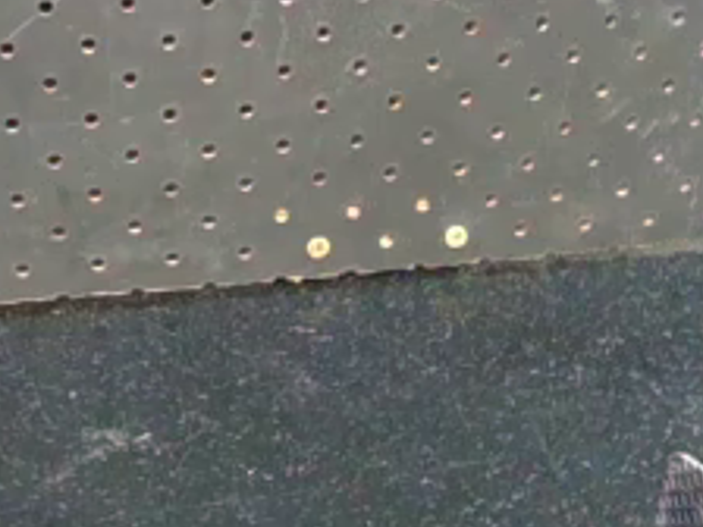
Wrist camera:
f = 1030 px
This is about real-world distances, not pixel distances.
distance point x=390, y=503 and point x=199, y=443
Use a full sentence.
The distance of point x=390, y=503 from point x=199, y=443 is about 5.7 centimeters.
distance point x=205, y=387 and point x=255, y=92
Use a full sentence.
The distance of point x=205, y=387 from point x=255, y=92 is about 9.6 centimeters.
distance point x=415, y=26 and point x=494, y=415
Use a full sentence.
The distance of point x=415, y=26 from point x=494, y=415 is about 12.6 centimeters.
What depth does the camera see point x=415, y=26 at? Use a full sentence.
In camera coordinates, point x=415, y=26 has a depth of 34.0 centimeters.
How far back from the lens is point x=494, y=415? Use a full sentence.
Point x=494, y=415 sits 33.1 centimeters from the camera.
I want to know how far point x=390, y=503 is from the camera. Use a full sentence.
The camera depth at point x=390, y=503 is 29.8 centimeters.
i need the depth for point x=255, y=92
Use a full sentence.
The distance between the camera and point x=255, y=92 comes out to 33.3 centimeters.
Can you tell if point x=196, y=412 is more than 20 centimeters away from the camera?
yep
